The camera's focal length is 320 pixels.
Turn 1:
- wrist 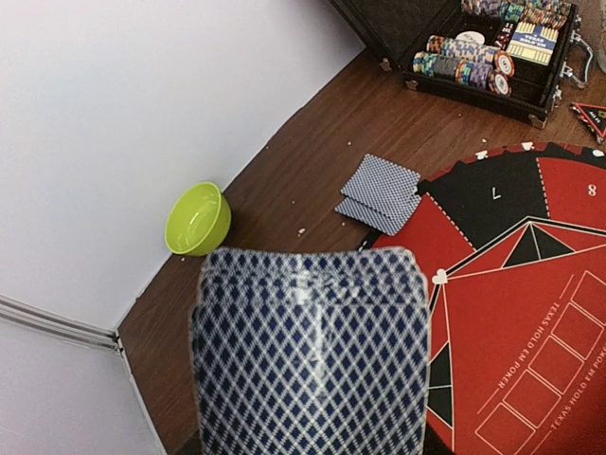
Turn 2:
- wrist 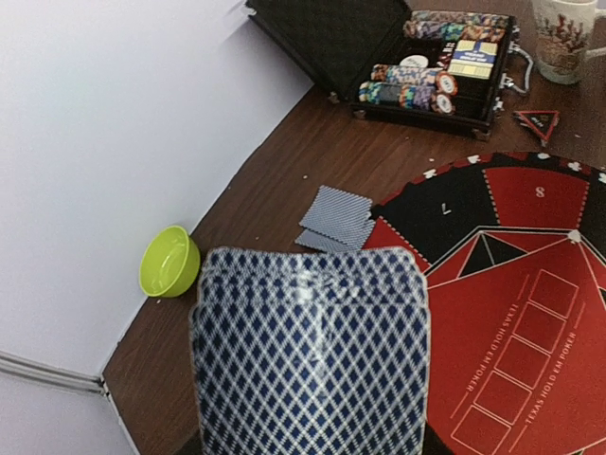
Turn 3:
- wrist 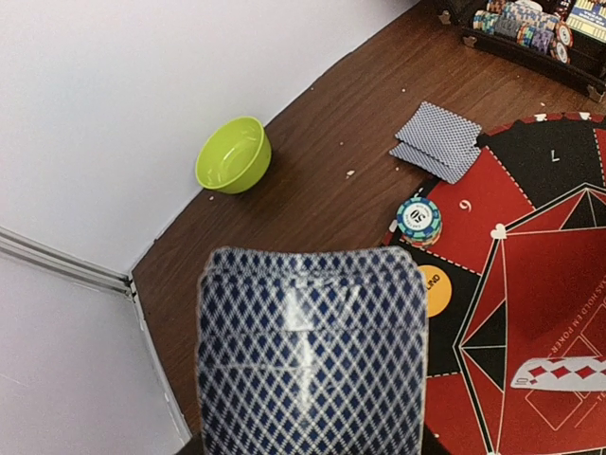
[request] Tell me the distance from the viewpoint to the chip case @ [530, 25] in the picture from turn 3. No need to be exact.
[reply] Somewhere near 28 cm.
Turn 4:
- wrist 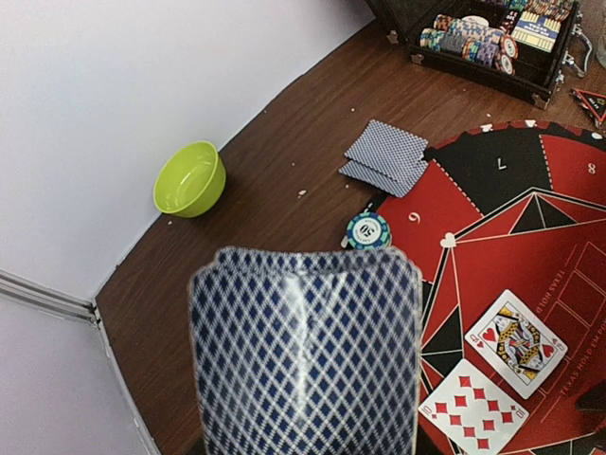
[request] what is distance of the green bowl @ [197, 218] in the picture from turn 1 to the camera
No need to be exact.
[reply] It's about 47 cm away.
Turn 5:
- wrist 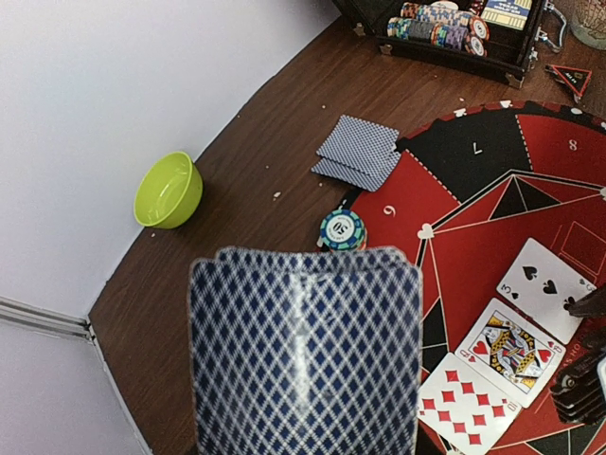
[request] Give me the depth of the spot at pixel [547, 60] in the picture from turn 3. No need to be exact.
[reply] I'd say 27 cm.
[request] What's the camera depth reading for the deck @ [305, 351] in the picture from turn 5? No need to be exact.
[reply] Roughly 6 cm from the viewpoint.
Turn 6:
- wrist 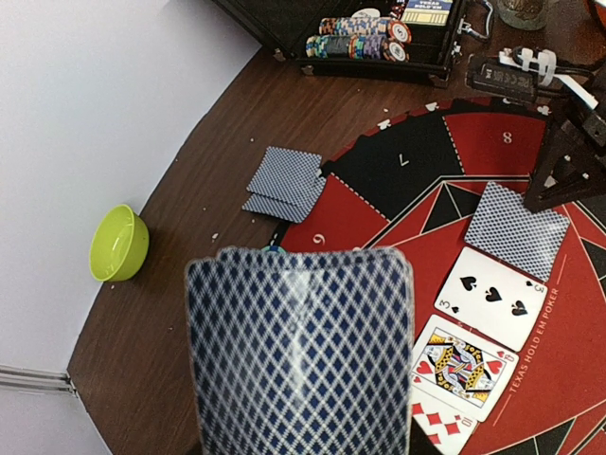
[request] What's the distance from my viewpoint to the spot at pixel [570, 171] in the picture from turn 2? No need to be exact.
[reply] 28 cm.
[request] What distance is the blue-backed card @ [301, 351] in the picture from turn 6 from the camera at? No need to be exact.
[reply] Estimated at 6 cm.
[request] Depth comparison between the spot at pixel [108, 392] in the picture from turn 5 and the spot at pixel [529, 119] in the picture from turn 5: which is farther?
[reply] The spot at pixel [108, 392] in the picture from turn 5 is more distant.
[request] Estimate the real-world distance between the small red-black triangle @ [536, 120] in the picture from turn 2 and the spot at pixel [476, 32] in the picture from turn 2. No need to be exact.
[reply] Just about 19 cm.
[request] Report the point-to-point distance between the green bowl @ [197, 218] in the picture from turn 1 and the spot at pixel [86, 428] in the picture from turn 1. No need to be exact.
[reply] Straight line: 37 cm.
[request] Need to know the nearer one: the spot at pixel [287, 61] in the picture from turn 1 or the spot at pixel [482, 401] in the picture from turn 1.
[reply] the spot at pixel [482, 401] in the picture from turn 1
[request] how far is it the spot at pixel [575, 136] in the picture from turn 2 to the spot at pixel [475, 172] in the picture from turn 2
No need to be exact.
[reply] They're about 16 cm apart.
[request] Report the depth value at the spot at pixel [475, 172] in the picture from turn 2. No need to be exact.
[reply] I'd estimate 34 cm.
